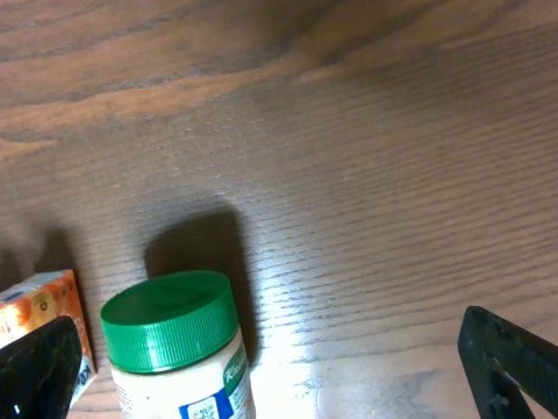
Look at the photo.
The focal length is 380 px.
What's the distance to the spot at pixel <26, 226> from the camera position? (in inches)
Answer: About 8.6 in
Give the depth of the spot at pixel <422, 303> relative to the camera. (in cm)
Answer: About 22.2 cm
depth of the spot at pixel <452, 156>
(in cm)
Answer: About 20.7 cm
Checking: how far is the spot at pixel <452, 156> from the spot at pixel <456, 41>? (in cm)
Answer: About 5.9 cm
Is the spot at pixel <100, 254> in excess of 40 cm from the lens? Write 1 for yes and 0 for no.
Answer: 0
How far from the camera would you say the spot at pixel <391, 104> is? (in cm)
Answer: About 20.2 cm
